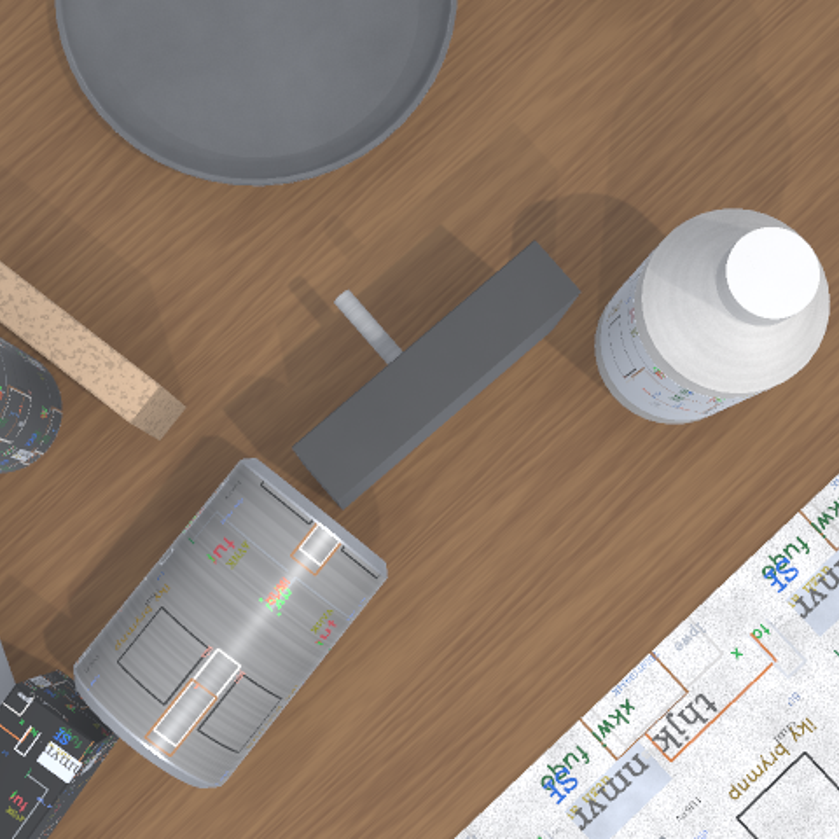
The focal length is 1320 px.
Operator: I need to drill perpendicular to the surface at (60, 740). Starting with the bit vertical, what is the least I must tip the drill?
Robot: About 0°.
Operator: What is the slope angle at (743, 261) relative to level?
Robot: About 0°.
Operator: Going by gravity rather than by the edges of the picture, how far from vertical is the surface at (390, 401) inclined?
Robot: About 90°.
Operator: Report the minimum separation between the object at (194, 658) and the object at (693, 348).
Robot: About 120 millimetres.
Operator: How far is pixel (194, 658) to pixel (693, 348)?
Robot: About 208 millimetres.
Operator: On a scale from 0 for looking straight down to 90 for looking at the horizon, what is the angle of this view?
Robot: About 7°.
